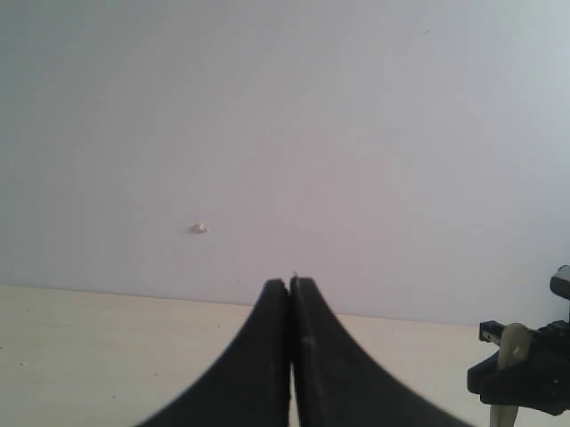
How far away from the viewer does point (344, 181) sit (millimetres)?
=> Approximately 745 millimeters.
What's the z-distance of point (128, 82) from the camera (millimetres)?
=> Approximately 597 millimeters.
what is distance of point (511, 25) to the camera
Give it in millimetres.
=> Approximately 758 millimeters.
